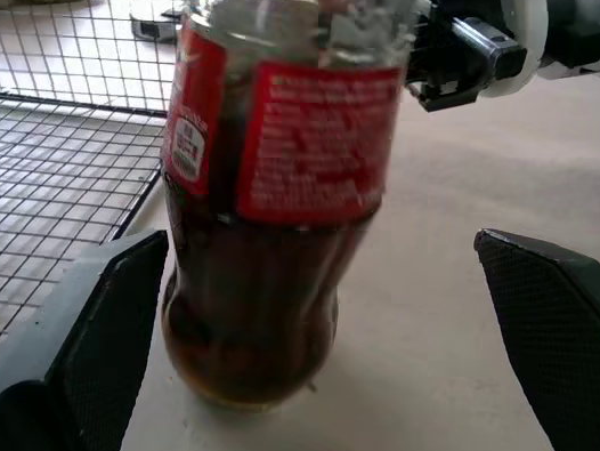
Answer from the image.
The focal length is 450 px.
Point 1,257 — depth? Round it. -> Somewhere near 17 cm.
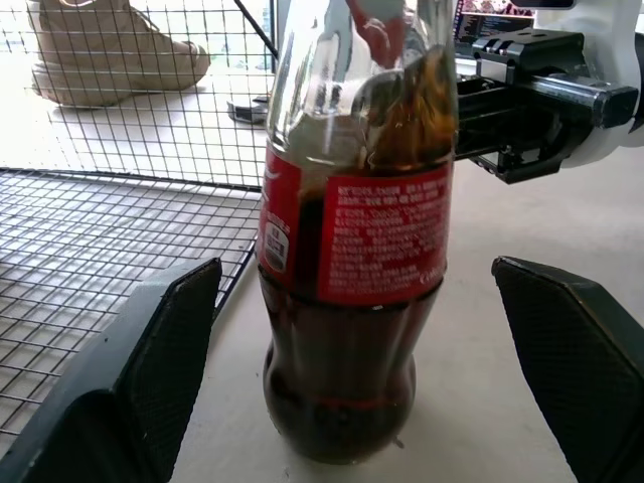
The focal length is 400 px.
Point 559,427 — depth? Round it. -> Somewhere near 7 cm.
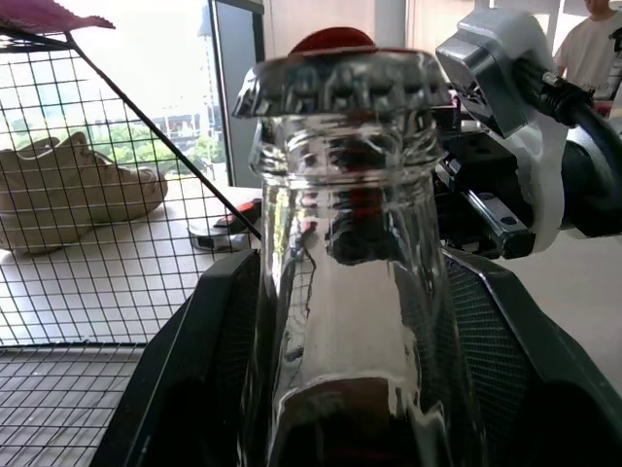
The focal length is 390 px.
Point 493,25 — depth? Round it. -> Somewhere near 13 cm.
